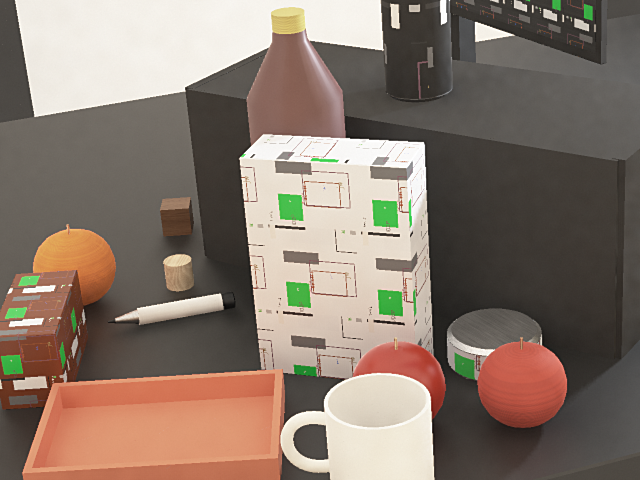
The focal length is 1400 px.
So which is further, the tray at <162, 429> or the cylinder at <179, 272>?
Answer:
the cylinder
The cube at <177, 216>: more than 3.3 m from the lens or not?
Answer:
no
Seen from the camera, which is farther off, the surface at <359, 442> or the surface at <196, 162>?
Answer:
the surface at <196, 162>
